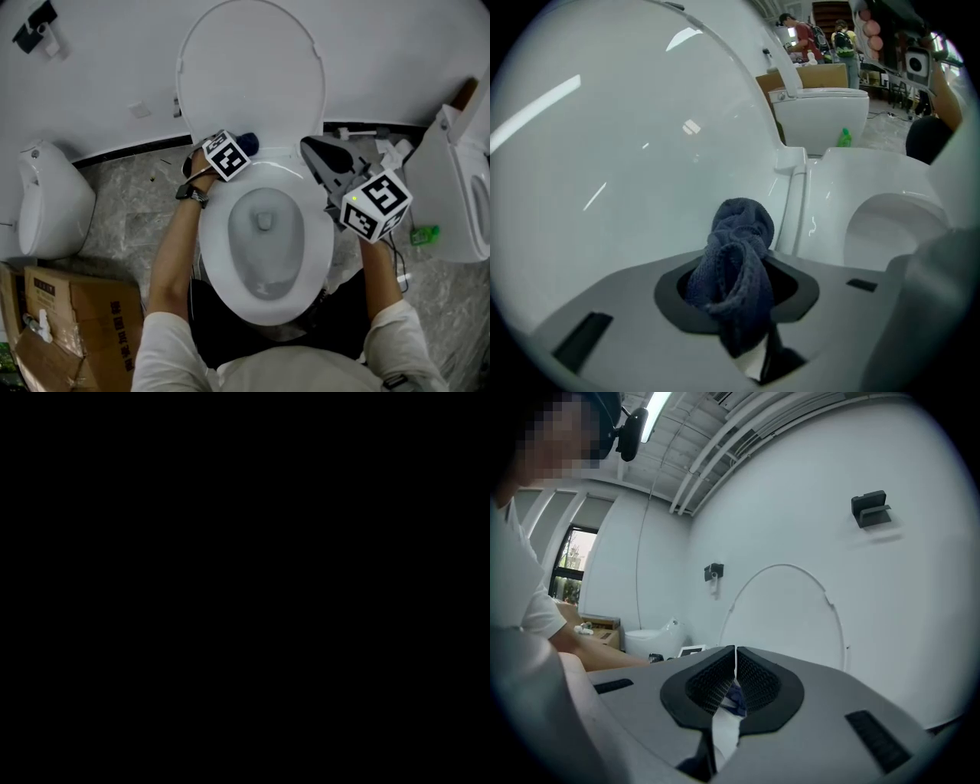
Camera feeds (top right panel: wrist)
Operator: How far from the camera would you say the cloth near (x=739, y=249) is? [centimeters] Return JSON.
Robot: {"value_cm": 8.2}
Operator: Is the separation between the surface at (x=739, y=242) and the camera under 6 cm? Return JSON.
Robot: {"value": false}
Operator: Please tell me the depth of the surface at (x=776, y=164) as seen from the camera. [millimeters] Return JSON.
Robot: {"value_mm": 235}
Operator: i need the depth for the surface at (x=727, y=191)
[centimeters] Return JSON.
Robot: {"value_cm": 13.9}
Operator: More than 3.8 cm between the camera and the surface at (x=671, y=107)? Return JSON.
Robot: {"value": true}
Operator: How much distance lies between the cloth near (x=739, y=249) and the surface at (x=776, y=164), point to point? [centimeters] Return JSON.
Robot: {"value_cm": 20.6}
